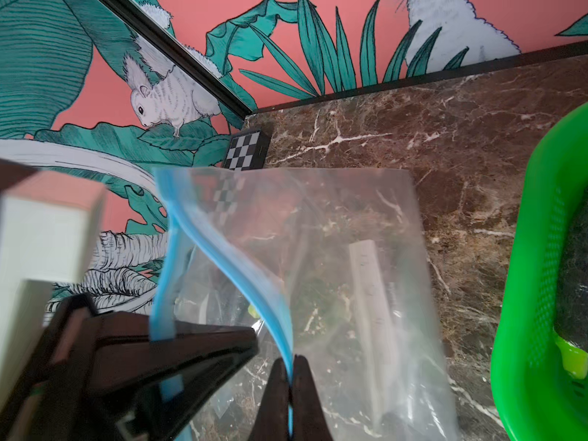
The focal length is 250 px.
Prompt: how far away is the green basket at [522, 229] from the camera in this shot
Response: approx. 194mm

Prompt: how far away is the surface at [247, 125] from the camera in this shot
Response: approx. 697mm

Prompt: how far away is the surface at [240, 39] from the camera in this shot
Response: approx. 505mm

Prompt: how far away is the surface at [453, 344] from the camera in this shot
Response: approx. 274mm

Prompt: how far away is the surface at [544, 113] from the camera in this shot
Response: approx. 290mm

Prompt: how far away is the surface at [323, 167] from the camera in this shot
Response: approx. 472mm

